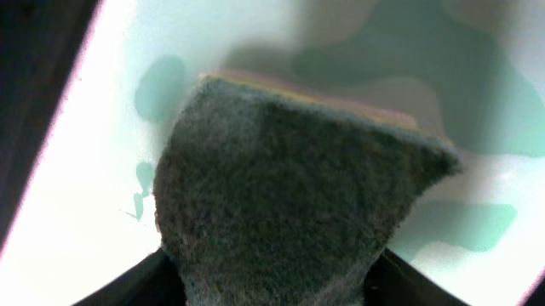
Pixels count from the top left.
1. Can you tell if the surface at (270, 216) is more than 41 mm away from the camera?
Yep.
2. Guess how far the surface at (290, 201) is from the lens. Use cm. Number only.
7.0
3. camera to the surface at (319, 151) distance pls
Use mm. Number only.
69
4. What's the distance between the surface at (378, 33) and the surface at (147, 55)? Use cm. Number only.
6.7
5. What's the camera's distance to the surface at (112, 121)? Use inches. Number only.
3.2
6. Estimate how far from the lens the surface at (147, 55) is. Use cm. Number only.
7.8
